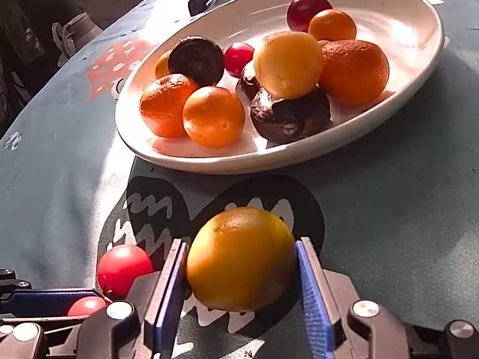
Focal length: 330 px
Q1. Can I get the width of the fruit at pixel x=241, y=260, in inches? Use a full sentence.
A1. To fit around the fruit at pixel x=241, y=260, the fingers should spread 1.5 in.

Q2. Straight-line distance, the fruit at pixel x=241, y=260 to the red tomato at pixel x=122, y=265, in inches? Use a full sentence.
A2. Measured point to point, the fruit at pixel x=241, y=260 and the red tomato at pixel x=122, y=265 are 3.2 in apart.

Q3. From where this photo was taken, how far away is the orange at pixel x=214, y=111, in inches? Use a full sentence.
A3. From the viewpoint of this photo, the orange at pixel x=214, y=111 is 7.2 in away.

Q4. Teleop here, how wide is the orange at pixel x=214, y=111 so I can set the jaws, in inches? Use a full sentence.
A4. A gripper closing on the orange at pixel x=214, y=111 needs an opening of about 1.4 in.

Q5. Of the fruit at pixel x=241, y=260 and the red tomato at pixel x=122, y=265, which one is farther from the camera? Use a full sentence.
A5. Comparing the red tomato at pixel x=122, y=265 with the fruit at pixel x=241, y=260, the object at greater depth is the red tomato.

